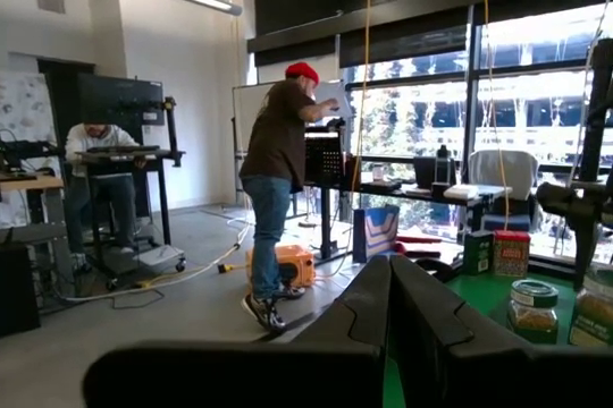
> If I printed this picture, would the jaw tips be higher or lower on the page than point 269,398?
higher
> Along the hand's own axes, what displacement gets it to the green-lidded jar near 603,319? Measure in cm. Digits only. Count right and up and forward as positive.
[+21.8, -15.6, +18.5]
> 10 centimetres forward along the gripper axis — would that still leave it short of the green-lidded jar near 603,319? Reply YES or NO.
YES
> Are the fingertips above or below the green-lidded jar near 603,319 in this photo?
above
